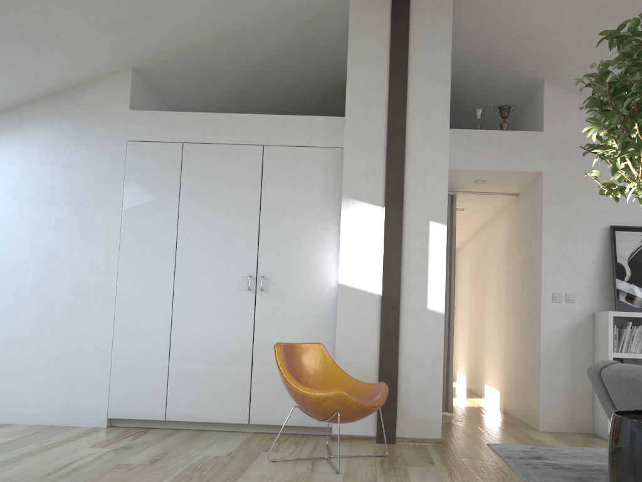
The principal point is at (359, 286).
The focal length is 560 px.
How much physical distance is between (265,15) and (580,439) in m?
4.24

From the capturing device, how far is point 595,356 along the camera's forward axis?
190 inches

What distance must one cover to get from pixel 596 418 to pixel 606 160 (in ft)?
10.5

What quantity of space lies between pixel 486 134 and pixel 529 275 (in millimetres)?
1381

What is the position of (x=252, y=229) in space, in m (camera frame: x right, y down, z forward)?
(-0.83, -0.45, 4.36)

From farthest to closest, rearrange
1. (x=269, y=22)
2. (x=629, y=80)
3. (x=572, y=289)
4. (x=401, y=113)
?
(x=572, y=289), (x=269, y=22), (x=401, y=113), (x=629, y=80)

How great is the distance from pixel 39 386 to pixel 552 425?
4.21m

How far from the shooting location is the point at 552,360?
489 cm

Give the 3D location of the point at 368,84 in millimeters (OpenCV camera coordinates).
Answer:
(73, -1558, 4280)

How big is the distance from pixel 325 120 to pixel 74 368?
274 centimetres

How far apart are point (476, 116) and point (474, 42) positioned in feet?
2.07

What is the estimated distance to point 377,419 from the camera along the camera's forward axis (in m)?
4.06

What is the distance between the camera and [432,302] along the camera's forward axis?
4.14 m

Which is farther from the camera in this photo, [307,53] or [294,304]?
[307,53]

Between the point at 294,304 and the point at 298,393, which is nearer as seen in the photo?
the point at 298,393

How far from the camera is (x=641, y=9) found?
378cm

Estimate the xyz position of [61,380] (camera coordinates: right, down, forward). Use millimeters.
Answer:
(-2294, 714, 4287)

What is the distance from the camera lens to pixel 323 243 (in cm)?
434

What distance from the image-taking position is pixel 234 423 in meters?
4.24

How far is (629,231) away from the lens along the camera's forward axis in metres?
4.92

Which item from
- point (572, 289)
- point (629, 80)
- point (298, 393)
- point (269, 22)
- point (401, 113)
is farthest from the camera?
point (572, 289)

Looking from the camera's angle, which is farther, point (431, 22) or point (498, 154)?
point (498, 154)

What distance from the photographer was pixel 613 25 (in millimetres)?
4035
